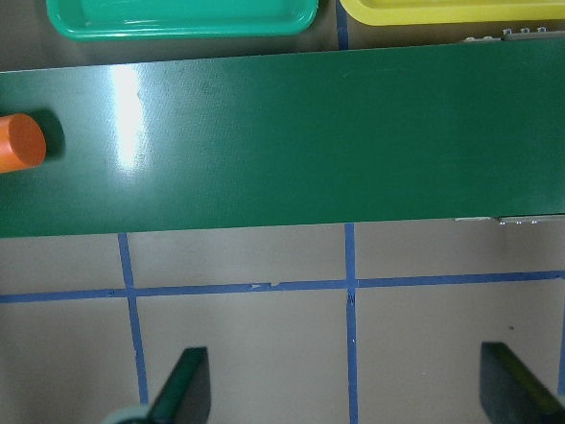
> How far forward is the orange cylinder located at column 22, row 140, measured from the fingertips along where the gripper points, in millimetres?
217 millimetres
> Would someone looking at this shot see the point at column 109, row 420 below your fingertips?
yes
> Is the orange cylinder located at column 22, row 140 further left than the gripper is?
yes
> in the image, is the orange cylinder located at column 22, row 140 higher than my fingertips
yes
